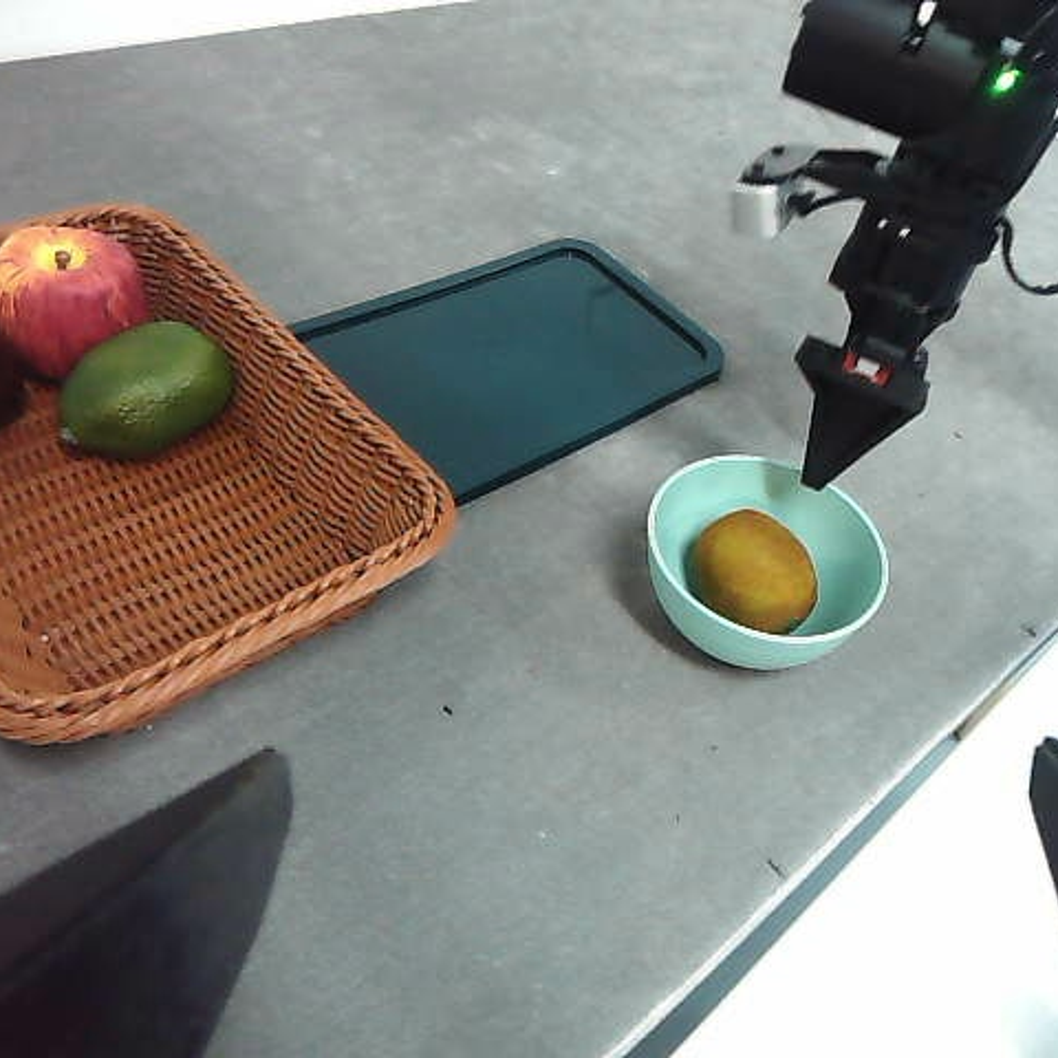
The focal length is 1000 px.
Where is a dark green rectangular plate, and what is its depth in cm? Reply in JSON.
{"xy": [505, 355], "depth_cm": 61.4}
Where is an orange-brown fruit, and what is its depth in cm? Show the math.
Pixel: (757, 569)
Edges: (707, 526), (801, 620)
Span in the image = √((801 − 707)² + (620 − 526)²) = 133 px
Physical span ≈ 6.6 cm
Distance = focal length × physical span ÷ span in the image = 1000 × 6.6 ÷ 133 = 49.6 cm
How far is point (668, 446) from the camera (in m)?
0.594
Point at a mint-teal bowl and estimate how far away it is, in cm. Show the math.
Pixel: (682, 578)
Edges: (649, 563), (887, 563)
Span in the image = 887 − 649 = 238 px
Physical span ≈ 11.9 cm
Distance = focal length × physical span ÷ span in the image = 1000 × 11.9 ÷ 238 = 50.0 cm
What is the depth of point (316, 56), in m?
0.821
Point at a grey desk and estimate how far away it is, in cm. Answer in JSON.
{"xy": [541, 730], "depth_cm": 44.7}
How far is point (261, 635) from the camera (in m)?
0.382
